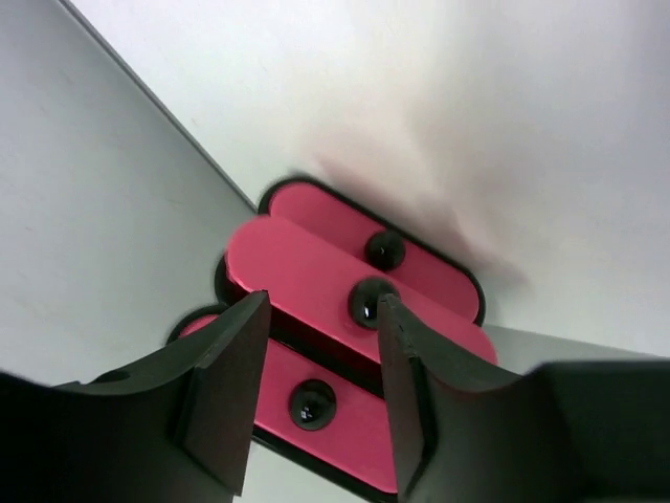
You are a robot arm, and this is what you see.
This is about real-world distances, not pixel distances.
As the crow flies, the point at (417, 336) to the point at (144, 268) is 0.381 m.
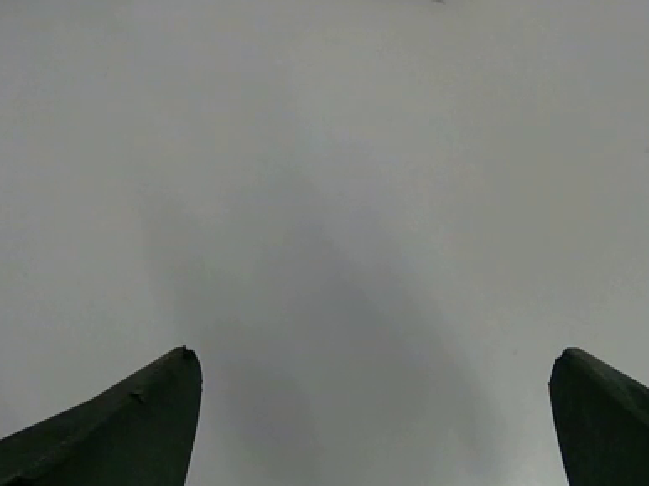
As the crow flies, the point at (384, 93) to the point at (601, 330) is 0.195 m.
